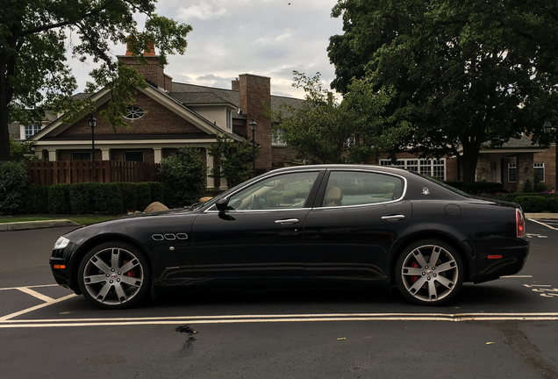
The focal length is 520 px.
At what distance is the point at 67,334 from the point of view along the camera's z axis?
483 cm

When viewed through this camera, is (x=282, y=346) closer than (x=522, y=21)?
Yes

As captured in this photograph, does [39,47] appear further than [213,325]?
Yes

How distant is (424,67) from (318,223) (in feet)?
77.5

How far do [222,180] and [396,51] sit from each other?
1468 centimetres

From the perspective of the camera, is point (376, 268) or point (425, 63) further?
point (425, 63)

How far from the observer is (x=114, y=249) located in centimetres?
561

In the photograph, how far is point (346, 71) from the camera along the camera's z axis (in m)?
35.2

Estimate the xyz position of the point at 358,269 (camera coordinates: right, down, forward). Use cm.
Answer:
(84, 85, 551)

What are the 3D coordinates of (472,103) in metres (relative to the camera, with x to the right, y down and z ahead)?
(10.34, -4.57, 27.75)

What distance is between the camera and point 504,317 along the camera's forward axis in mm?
5145

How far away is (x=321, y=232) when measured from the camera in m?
5.50

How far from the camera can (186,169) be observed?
25.0m

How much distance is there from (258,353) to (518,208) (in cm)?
335

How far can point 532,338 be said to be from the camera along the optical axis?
175 inches

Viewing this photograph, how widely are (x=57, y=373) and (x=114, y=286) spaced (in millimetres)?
1855

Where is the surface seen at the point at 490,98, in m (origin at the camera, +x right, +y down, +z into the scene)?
(11.64, -4.99, 28.53)

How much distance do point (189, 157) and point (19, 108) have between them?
1047 centimetres

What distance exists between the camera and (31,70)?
81.4ft

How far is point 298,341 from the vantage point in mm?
4453

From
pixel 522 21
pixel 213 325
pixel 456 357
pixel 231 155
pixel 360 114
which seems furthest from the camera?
pixel 231 155

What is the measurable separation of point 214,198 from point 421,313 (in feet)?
8.35

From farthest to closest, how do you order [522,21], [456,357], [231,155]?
[231,155] > [522,21] > [456,357]
